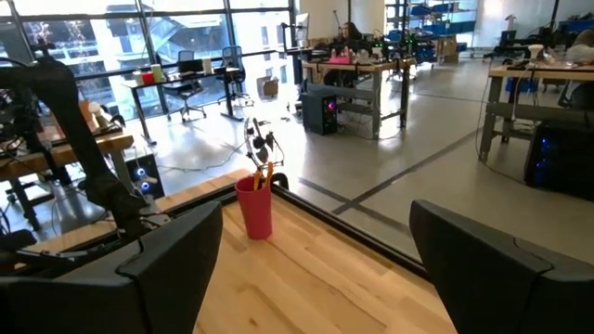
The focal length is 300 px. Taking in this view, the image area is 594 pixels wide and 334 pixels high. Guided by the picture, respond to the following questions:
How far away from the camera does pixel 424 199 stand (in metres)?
2.305

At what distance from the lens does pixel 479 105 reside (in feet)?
14.073

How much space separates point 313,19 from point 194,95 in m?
2.077

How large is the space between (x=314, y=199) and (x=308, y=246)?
1.779 meters

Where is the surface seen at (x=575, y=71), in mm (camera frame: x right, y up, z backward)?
(1936, 636, -2068)

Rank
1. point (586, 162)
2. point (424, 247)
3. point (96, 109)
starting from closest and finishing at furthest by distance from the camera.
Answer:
point (424, 247), point (96, 109), point (586, 162)

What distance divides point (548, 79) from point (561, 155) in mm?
615

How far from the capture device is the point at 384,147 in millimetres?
3261

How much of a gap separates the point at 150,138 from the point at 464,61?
572.1 cm

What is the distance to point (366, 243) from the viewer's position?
0.635m

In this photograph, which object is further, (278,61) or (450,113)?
(278,61)

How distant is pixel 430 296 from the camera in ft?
1.657

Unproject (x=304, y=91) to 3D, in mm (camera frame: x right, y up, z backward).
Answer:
(121, 960, -4000)

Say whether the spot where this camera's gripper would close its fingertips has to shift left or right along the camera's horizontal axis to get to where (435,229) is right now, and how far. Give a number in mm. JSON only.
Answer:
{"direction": "right", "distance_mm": 32}

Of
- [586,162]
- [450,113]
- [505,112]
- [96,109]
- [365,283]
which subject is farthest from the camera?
[450,113]

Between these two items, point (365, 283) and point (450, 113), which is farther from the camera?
point (450, 113)

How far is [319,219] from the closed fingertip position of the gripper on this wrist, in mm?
639

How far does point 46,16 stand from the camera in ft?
11.665

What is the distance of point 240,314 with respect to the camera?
19.83 inches

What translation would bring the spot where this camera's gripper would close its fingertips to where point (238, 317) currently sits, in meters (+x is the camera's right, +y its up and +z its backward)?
(-0.106, -0.237, -0.391)

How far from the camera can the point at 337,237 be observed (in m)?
0.669

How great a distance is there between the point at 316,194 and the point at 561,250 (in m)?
1.580

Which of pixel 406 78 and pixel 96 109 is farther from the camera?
pixel 406 78

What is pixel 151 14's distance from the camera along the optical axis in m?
4.171

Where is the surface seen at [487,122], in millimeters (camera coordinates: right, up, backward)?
(1710, 374, -2670)

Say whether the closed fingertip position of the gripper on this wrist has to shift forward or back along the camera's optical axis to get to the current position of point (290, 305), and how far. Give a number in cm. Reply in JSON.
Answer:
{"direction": "forward", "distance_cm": 40.4}

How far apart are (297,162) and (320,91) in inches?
43.93
